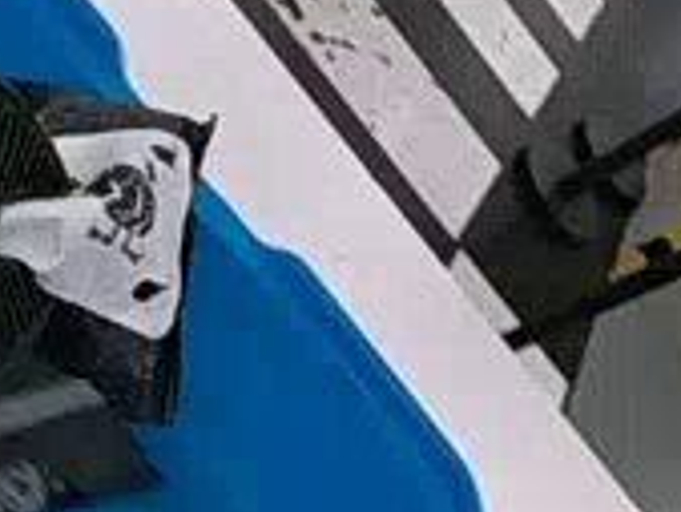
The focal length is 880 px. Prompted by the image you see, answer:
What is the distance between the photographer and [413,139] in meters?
2.005

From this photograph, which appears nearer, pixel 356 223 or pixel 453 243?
pixel 356 223

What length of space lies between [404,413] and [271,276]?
0.213 ft

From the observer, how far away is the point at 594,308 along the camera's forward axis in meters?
1.662

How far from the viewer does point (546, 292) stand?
7.060ft

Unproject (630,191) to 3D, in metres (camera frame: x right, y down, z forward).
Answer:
(0.910, -0.204, 2.729)

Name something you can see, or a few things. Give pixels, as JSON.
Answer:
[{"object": "black packet", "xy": [126, 223]}]

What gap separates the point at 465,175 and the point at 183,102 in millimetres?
1734

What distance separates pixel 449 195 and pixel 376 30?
45.0 cm

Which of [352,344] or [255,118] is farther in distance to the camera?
[255,118]

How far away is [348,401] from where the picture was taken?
0.297 m

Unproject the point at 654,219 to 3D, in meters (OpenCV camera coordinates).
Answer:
(0.915, -0.107, 2.534)

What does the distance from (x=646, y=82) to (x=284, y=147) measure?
3280 mm

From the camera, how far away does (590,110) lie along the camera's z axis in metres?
2.852

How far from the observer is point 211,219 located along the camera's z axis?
289 millimetres

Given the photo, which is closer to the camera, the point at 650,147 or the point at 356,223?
the point at 356,223

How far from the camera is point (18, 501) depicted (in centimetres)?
23.3

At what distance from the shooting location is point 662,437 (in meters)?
2.223
